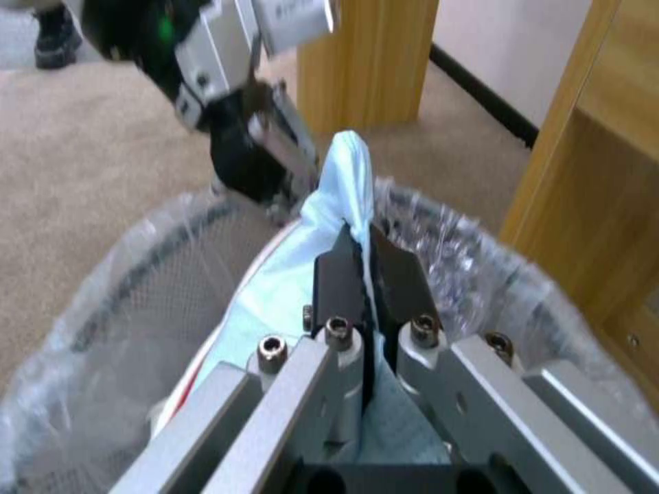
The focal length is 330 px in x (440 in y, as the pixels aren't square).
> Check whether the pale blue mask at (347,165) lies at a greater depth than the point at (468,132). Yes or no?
no
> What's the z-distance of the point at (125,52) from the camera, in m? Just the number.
0.172
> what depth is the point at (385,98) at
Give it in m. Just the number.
1.055
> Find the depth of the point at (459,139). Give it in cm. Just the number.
103.6
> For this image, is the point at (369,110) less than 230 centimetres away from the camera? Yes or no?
yes
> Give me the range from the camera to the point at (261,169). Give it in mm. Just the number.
194
